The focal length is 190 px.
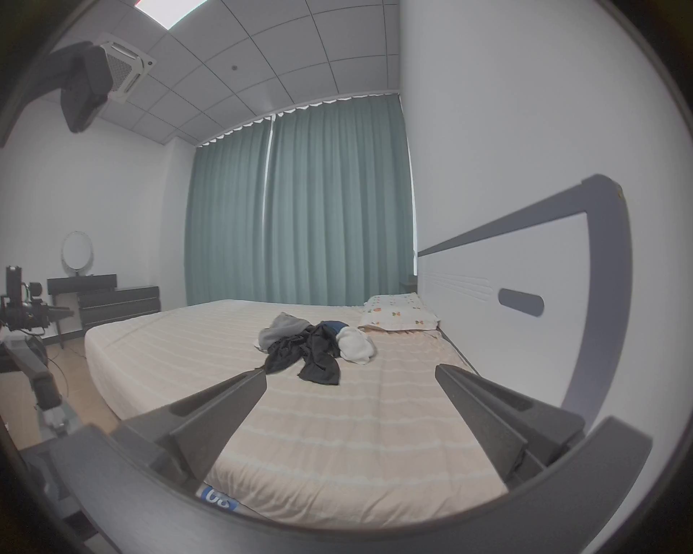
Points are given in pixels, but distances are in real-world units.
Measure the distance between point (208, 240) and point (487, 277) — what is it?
9.935ft

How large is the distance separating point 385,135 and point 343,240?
129.6 centimetres

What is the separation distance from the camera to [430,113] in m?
0.780

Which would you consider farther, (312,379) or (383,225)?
(383,225)

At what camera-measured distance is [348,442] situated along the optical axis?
0.291 m

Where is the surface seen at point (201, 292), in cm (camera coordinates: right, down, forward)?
(-214.8, 22.3, 235.5)

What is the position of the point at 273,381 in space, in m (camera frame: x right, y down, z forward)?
(-0.224, 0.317, 0.506)

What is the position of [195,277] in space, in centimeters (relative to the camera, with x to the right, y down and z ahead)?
(-228.9, 0.8, 236.5)

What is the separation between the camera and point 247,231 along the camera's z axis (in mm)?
2135

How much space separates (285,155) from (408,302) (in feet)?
7.115

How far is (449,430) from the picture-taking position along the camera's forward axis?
0.950 ft

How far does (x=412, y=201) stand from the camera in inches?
69.73

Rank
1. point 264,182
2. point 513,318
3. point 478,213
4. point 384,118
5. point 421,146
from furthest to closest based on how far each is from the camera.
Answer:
point 264,182 → point 384,118 → point 421,146 → point 478,213 → point 513,318

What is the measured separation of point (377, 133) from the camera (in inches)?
69.84

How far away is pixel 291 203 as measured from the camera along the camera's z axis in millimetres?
2004

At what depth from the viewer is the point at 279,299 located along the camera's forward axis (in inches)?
83.06

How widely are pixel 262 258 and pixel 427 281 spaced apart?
1.812 meters

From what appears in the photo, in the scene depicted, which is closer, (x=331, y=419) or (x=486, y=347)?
(x=331, y=419)

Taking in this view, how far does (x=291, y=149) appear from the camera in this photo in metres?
1.965

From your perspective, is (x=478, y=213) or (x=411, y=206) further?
(x=411, y=206)

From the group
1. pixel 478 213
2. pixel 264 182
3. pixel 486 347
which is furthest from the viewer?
pixel 264 182

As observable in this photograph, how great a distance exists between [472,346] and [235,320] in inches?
50.77

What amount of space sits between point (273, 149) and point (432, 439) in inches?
111.79
